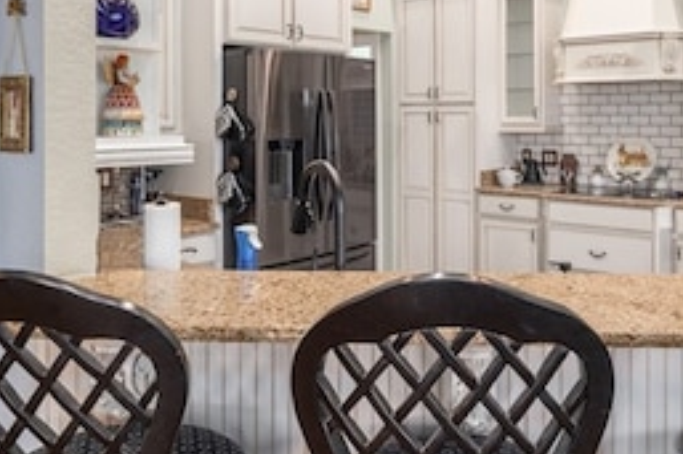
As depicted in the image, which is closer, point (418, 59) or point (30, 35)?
point (30, 35)

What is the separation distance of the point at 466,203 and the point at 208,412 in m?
3.48

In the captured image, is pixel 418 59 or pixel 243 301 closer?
pixel 243 301

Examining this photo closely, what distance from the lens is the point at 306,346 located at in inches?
43.9

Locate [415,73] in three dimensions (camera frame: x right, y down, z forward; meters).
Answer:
(0.53, -1.07, 5.17)

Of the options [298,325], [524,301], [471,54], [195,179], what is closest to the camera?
[524,301]

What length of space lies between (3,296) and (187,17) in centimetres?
284

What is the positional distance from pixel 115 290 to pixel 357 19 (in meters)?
3.58

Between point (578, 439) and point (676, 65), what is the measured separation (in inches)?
146

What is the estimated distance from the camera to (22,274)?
3.88ft

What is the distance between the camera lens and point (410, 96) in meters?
5.23

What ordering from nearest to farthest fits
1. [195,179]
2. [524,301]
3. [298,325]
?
[524,301]
[298,325]
[195,179]

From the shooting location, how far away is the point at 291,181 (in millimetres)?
4003

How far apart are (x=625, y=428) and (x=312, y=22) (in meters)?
3.10

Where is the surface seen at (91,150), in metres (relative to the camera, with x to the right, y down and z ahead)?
(-0.60, -0.20, 1.96)

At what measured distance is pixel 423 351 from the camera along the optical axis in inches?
63.9

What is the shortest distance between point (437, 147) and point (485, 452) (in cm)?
412

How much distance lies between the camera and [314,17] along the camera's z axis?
419cm

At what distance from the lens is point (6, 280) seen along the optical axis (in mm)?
1183

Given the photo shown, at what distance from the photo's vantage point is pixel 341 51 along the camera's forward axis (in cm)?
438

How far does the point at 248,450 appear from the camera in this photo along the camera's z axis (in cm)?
177

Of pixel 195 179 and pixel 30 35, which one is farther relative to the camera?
pixel 195 179

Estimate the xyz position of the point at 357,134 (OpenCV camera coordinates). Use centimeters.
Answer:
(11, -55, 445)
